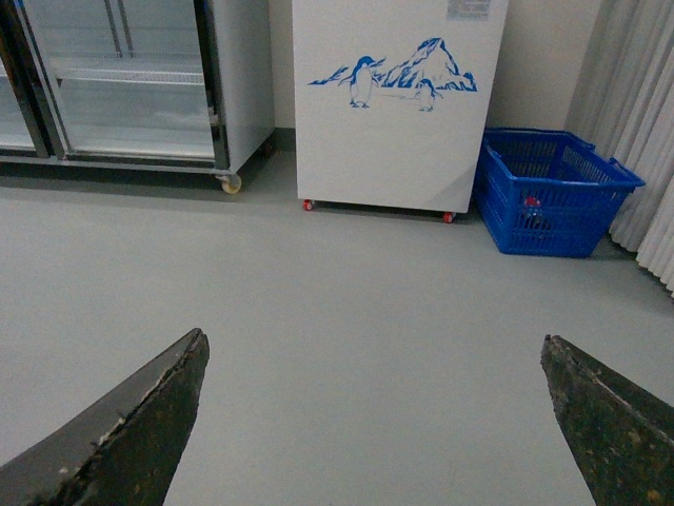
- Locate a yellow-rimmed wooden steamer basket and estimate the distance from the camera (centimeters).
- The camera can't see the yellow-rimmed wooden steamer basket from here.
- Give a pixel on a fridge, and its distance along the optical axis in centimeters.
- x=395, y=105, 115 cm
